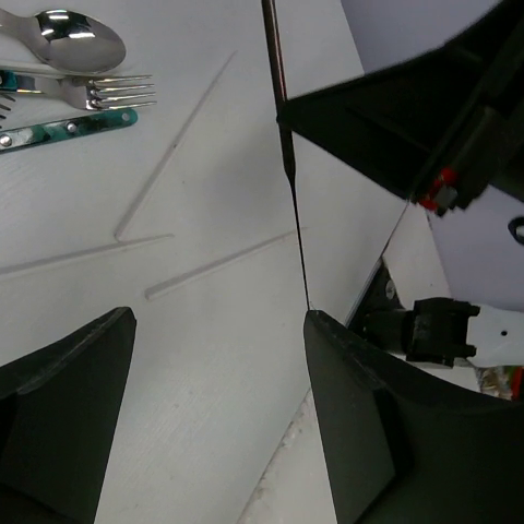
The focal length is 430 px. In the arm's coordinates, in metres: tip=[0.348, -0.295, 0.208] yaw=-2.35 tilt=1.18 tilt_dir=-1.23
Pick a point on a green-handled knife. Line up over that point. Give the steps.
Green-handled knife: at (11, 144)
Going straight down, the gripper lands at: (22, 312)
Error right in the picture ≈ -0.016 m
Error up in the picture ≈ 0.105 m
Picture right, in the arm's axes = (cos(yaw), sin(yaw)) = (cos(-2.35), sin(-2.35)) = (-0.703, -0.711)
Picture up, in the arm's axes = (-sin(yaw), cos(yaw)) = (0.711, -0.703)
Move = error right × picture right + error up × picture up = -0.016 × (-0.703, -0.711) + 0.105 × (0.711, -0.703) = (0.086, -0.062) m
Target = tip + move = (0.348, -0.295) + (0.086, -0.062) = (0.434, -0.357) m
Distance to move = √(0.086² + (-0.062)²) = 0.106 m
Lined up already (within 0.02 m)? 0.106 ≥ 0.02, so no
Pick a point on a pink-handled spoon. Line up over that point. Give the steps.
Pink-handled spoon: at (71, 38)
Going straight down, the gripper lands at: (22, 312)
Error right in the picture ≈ 0.009 m
Error up in the picture ≈ 0.179 m
Picture right, in the arm's axes = (cos(yaw), sin(yaw)) = (cos(-2.35), sin(-2.35)) = (-0.703, -0.711)
Picture up, in the arm's axes = (-sin(yaw), cos(yaw)) = (0.711, -0.703)
Move = error right × picture right + error up × picture up = 0.009 × (-0.703, -0.711) + 0.179 × (0.711, -0.703) = (0.121, -0.132) m
Target = tip + move = (0.348, -0.295) + (0.121, -0.132) = (0.469, -0.427) m
Distance to move = √(0.121² + (-0.132)²) = 0.179 m
Lined up already (within 0.02 m)? 0.179 ≥ 0.02, so no
